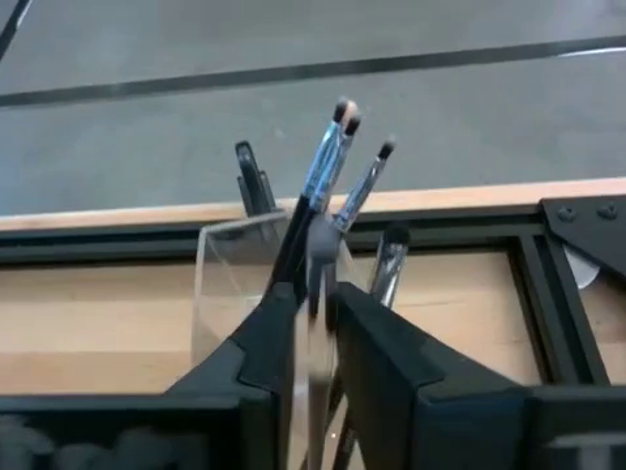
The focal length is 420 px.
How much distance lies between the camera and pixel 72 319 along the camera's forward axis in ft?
0.803

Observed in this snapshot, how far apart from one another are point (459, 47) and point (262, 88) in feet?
2.339

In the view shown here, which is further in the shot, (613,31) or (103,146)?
(613,31)

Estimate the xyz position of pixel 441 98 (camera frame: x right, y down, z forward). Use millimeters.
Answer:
(420, -449, 1424)

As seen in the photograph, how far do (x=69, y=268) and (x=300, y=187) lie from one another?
41.01 inches

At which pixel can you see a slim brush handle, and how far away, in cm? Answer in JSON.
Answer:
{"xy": [290, 248], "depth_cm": 16.3}

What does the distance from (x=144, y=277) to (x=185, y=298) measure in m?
0.032

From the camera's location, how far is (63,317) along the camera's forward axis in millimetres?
245

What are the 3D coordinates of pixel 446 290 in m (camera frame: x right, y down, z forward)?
(0.074, 0.031, 0.242)

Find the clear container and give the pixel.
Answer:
[257,282]

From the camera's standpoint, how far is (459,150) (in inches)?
52.01

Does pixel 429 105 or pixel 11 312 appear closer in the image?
pixel 11 312

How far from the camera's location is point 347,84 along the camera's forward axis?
4.859 ft

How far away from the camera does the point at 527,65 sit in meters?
1.475

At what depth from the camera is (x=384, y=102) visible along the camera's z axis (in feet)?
4.700

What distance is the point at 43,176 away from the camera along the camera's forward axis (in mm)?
1358

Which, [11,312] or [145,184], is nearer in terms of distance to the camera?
[11,312]

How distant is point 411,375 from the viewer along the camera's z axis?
0.064 m

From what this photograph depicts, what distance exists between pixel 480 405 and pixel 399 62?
1.627 metres
